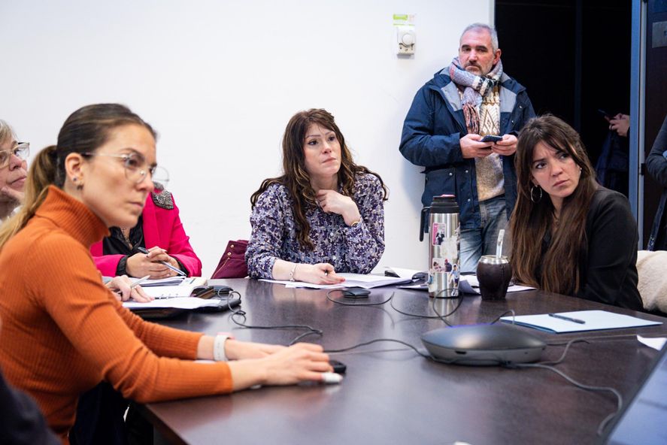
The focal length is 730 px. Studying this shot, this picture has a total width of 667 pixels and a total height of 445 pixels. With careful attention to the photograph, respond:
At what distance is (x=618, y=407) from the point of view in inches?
42.2

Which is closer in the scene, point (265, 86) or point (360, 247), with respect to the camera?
point (360, 247)

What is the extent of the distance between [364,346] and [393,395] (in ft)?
1.06

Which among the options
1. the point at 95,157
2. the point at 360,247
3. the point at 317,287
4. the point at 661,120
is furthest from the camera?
the point at 661,120

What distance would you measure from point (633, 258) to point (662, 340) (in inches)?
30.2

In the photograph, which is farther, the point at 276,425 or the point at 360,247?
the point at 360,247

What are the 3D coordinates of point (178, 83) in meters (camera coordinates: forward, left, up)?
(3.91, 0.83, 0.74)

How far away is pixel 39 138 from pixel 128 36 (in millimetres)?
701

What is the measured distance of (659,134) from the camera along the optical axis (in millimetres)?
3805

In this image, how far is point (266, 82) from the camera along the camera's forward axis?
405 centimetres

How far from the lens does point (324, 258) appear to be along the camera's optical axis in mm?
2699

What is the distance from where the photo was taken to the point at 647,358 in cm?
136

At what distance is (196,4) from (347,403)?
3.24 metres

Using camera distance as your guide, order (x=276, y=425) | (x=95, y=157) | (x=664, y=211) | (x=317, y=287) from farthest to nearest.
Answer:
(x=664, y=211), (x=317, y=287), (x=95, y=157), (x=276, y=425)

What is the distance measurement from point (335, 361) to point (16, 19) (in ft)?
10.2

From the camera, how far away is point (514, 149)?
370 centimetres

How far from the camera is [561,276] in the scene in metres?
2.25

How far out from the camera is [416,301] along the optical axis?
2004mm

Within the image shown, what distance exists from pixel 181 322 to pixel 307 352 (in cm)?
61

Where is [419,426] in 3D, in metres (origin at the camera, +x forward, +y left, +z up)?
(1.01, -0.12, -0.28)

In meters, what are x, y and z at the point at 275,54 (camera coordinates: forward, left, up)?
(4.05, 0.32, 0.93)

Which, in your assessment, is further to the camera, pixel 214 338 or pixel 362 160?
pixel 362 160

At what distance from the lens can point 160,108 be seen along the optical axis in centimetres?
389
